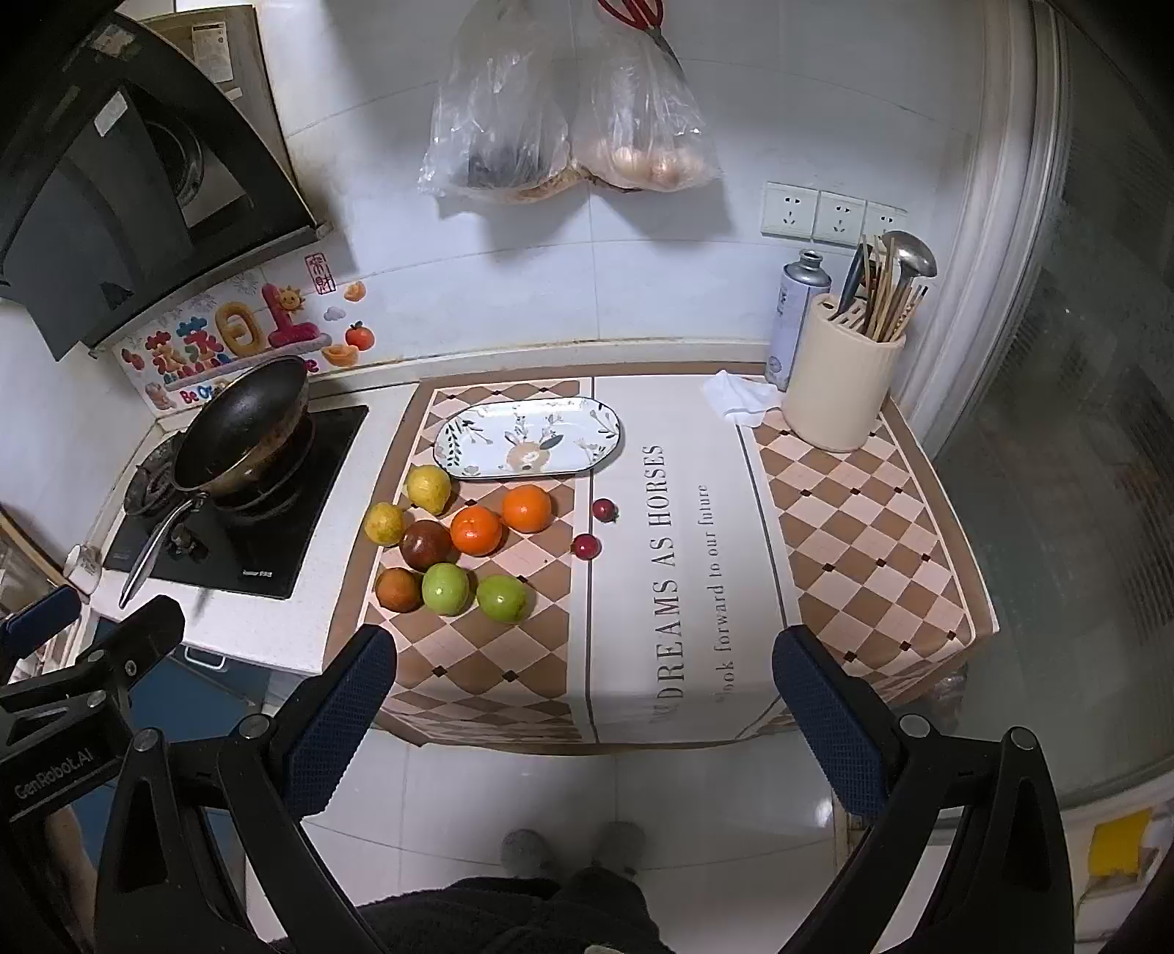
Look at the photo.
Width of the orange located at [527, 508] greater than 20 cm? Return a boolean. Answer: False
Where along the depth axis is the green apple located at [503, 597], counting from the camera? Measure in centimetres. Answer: Approximately 47.0 cm
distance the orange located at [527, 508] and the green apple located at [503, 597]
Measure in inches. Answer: Approximately 4.8 in
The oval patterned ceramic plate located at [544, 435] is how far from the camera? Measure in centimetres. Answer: Approximately 66.9 cm
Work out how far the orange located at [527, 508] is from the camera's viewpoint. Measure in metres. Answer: Approximately 0.545 m
